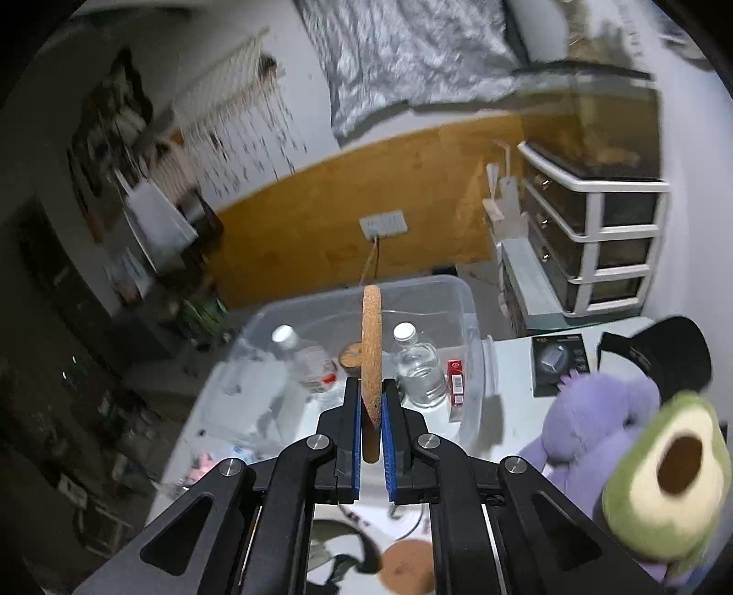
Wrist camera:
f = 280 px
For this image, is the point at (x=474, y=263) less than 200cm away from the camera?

Yep.

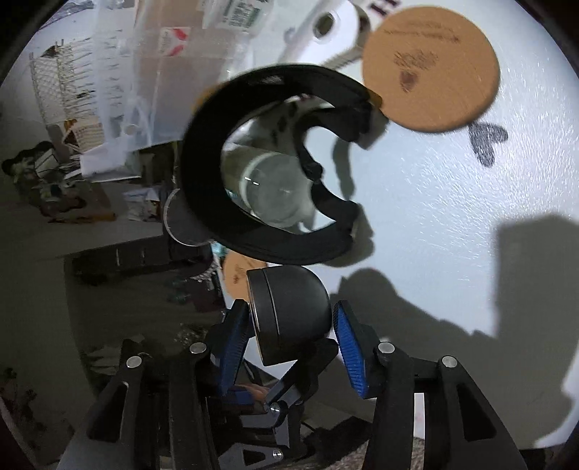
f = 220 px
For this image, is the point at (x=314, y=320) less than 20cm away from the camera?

Yep.

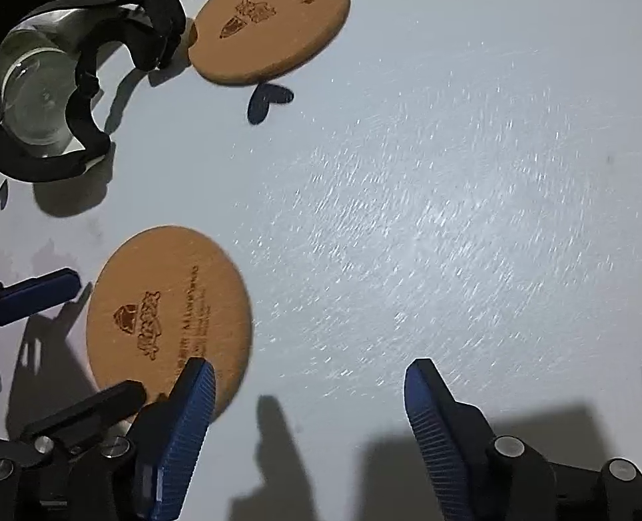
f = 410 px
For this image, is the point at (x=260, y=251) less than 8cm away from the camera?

Nope.

